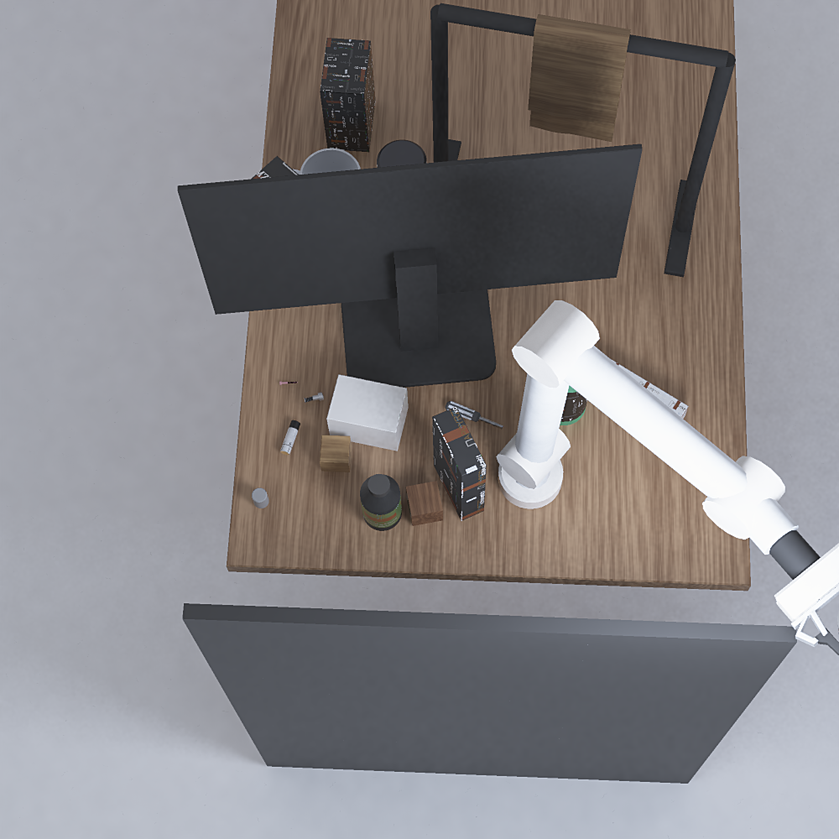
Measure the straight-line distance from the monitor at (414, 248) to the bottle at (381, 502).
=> 0.3 m
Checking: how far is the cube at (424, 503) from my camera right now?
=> The depth is 2.4 m.
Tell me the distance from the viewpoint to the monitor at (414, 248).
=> The monitor at (414, 248) sits about 2.2 m away.
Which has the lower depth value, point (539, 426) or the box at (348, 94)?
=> It looks like point (539, 426) is nearer.
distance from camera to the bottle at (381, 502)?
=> About 2.3 m from the camera.
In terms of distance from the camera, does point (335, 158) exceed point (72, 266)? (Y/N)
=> N.
